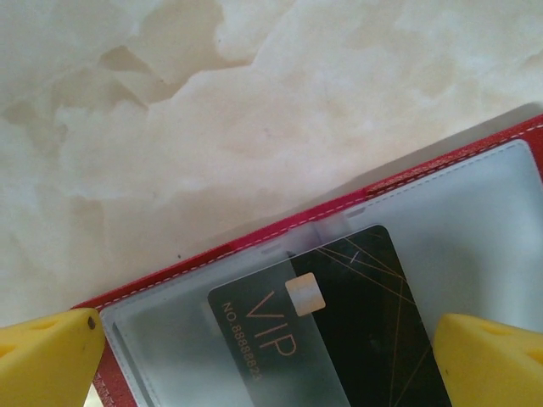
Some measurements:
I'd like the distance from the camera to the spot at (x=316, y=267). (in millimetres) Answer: 96 mm
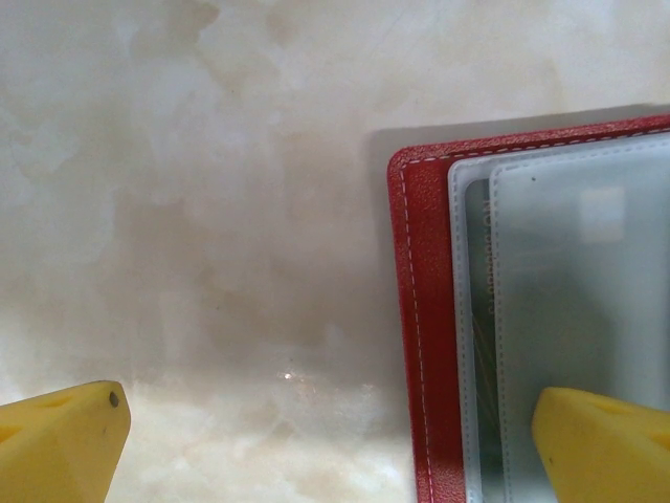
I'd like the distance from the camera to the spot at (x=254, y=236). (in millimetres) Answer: 104 mm
